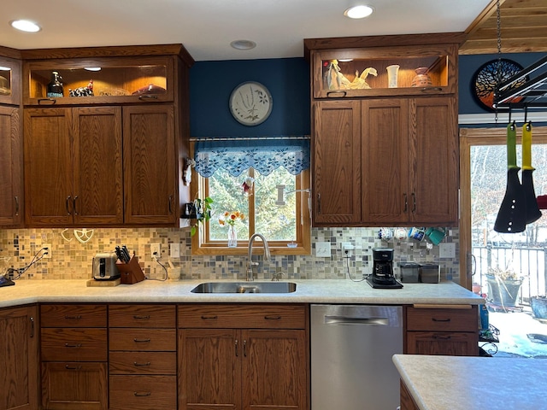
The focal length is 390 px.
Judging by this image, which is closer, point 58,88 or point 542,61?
point 542,61

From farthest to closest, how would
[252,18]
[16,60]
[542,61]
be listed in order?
[16,60], [252,18], [542,61]

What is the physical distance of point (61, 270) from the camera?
10.5ft

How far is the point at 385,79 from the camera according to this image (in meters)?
2.91

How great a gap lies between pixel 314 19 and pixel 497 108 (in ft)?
4.47

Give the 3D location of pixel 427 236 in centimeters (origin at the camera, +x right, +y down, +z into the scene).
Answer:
(119, 24, 302)

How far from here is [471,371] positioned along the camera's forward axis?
1.37m

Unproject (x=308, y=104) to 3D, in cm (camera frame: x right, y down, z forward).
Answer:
(28, -80, 312)

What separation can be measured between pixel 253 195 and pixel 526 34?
2.29m

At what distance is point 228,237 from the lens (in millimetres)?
3172

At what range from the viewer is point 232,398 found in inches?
99.9

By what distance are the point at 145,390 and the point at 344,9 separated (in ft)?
8.89

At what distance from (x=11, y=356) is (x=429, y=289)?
9.21 feet

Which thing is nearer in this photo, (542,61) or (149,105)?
(542,61)

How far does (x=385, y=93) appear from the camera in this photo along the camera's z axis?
9.03 ft

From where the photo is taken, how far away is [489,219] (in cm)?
307

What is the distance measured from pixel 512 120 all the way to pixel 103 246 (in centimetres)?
334

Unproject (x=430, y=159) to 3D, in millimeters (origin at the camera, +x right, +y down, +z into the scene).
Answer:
(1101, -321, 2738)

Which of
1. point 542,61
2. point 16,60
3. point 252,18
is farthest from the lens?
point 16,60

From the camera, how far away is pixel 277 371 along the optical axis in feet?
8.27

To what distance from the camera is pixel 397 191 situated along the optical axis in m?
2.76

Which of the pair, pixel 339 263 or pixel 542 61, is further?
pixel 339 263

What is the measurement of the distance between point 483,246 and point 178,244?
2.43 meters
